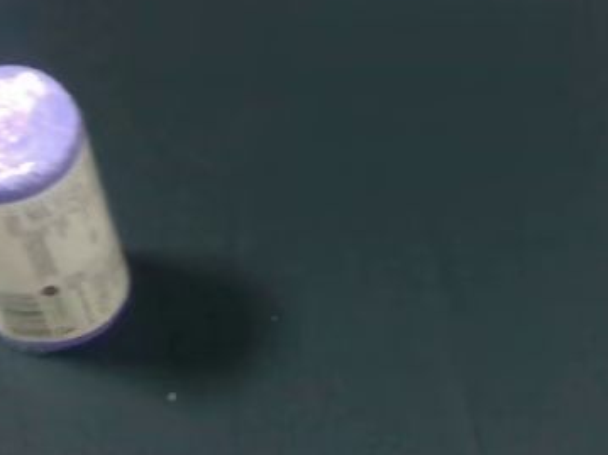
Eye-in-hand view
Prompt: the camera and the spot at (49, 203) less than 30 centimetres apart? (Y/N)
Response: N

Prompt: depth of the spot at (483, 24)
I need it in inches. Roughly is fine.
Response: approx. 25 inches

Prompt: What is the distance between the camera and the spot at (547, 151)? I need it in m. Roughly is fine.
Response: approx. 0.56 metres

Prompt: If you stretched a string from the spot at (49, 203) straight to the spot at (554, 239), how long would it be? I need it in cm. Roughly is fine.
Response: approx. 25 centimetres

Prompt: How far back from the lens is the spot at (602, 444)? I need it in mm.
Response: approx. 447 millimetres

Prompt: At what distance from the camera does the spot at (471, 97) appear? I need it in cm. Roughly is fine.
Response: approx. 59 centimetres

